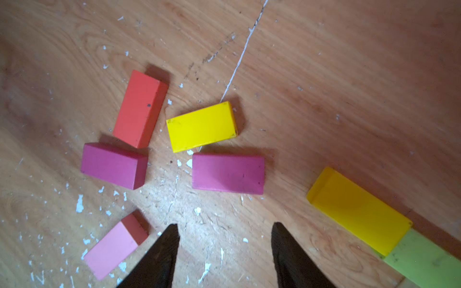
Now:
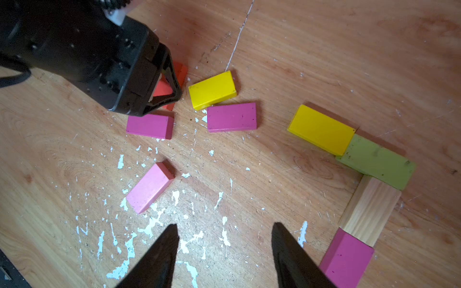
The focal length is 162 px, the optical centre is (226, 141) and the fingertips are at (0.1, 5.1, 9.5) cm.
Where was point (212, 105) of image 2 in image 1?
[200, 148]
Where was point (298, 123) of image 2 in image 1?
[325, 197]
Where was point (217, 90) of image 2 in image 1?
[208, 130]
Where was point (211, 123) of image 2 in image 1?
[197, 179]
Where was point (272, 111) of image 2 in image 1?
[287, 166]
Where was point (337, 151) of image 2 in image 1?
[379, 248]
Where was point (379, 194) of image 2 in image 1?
out of view
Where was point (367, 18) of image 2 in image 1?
[459, 36]
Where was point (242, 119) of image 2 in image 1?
[243, 180]
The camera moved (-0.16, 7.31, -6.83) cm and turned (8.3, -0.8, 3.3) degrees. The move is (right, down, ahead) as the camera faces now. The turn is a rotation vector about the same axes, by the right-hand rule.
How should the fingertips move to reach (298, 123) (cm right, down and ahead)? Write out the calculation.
Match in image 1: (325, 197)
Lens distortion: small
Without the rotation = (325, 197) rotated by (-8.3, 0.8, -3.3) degrees = (338, 219)
Parallax in y = 219 - 123 = 96 px
Pixels from centre = 219 - 141 = 78 px
Depth = (focal length * move down - pixels from centre * move ahead) / parallax = (162 * 7.31 - 78 * (-6.83)) / 96 = (1184.22 - (-532.74)) / 96 = 1716.96 / 96 = 17.9 cm
Right of the camera = (x - centre x) * depth / focal length = (298 - 226) * 17.9 / 162 = 8.0 cm
Down from the camera = (y - centre y) * depth / focal length = (123 - 141) * 17.9 / 162 = -2.0 cm
Offset = (right, down, depth) - fingertips = (8.0, -2.0, 17.9) - (0.1, 5.1, 9.5) = (7.9, -7.1, 8.4) cm
If I closed now, would that point be between the fingertips? no
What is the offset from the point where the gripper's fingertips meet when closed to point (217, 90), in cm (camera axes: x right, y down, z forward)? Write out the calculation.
Match in image 1: (208, 130)
Lens distortion: small
Without the rotation = (208, 130) rotated by (-8.3, 0.8, -3.3) degrees = (210, 154)
Parallax in y = 154 - 90 = 64 px
Pixels from centre = 154 - 141 = 13 px
Depth = (focal length * move down - pixels from centre * move ahead) / parallax = (162 * 7.31 - 13 * (-6.83)) / 64 = (1184.22 - (-88.79)) / 64 = 1273.01 / 64 = 19.9 cm
Right of the camera: about -1.1 cm
Down from the camera: about -5.8 cm
Offset = (right, down, depth) - fingertips = (-1.1, -5.8, 19.9) - (0.1, 5.1, 9.5) = (-1.2, -10.9, 10.4) cm
If I closed now, would that point be between the fingertips? no
